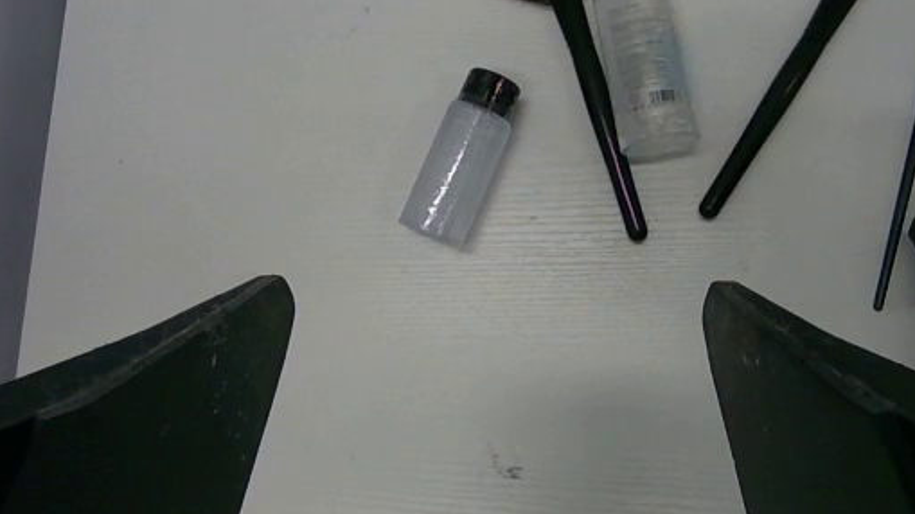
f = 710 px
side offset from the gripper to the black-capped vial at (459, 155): left 1.1 inches
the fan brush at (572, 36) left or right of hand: right
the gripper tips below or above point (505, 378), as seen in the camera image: above
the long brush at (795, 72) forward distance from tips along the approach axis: 8.0 inches
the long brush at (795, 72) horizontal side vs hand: right
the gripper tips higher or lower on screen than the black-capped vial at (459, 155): lower
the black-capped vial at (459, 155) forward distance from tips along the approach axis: 6.5 inches
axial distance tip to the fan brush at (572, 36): 9.1 inches
